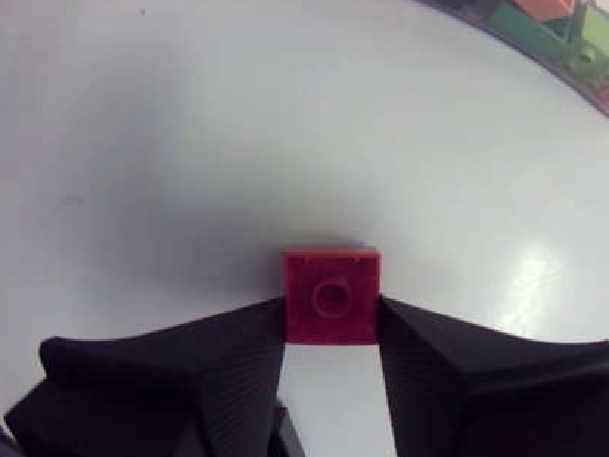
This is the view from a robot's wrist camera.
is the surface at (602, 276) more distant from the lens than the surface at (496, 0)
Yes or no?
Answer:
yes
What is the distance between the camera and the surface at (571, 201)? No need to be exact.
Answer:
Along the camera's viewing axis, the surface at (571, 201) is 114 millimetres out.
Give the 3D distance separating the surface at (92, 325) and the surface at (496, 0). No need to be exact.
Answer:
The actual distance between the surface at (92, 325) and the surface at (496, 0) is close to 235 millimetres.
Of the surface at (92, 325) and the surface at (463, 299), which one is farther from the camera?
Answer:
Of the surface at (463, 299) and the surface at (92, 325), the more distant from the viewpoint is the surface at (92, 325).
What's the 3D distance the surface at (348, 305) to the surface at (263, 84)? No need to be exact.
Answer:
The estimated distance from the surface at (263, 84) to the surface at (348, 305) is 92 millimetres.
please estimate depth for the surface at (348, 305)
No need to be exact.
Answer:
The distance from the camera to the surface at (348, 305) comes out to 107 millimetres.
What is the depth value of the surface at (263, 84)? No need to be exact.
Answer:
The camera is separated from the surface at (263, 84) by 128 millimetres.
